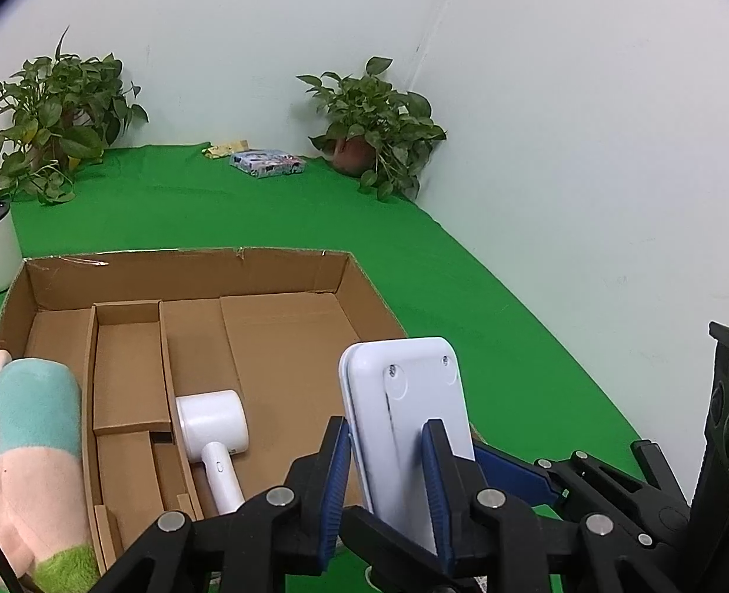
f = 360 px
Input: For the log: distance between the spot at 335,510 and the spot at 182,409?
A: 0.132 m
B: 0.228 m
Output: B
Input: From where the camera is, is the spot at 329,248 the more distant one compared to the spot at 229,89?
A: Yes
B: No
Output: B
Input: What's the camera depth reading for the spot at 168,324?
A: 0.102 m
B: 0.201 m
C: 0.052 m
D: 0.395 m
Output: D
